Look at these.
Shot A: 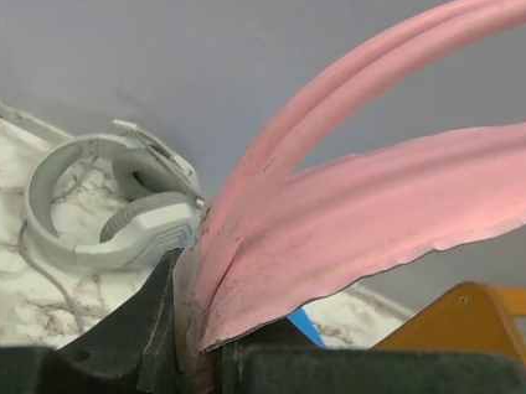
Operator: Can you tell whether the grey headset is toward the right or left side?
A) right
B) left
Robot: B)
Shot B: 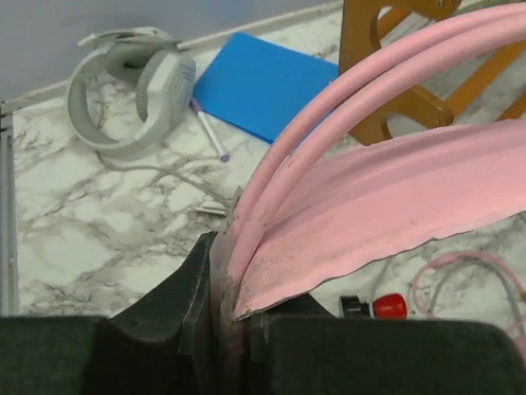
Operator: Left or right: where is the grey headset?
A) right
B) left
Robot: B)
